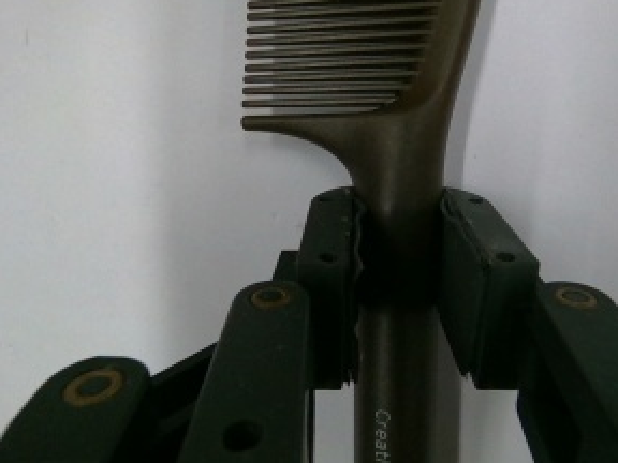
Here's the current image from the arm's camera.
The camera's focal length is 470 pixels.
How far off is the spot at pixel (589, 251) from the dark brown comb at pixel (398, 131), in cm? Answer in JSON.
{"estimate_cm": 5.2}
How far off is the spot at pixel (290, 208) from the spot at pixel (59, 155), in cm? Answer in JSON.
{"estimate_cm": 6.8}
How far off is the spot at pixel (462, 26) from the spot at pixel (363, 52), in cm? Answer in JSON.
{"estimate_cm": 1.9}
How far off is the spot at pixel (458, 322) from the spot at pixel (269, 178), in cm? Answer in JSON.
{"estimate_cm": 5.9}
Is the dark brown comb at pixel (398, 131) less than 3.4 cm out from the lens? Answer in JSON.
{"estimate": false}
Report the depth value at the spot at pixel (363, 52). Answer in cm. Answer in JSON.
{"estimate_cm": 8.7}
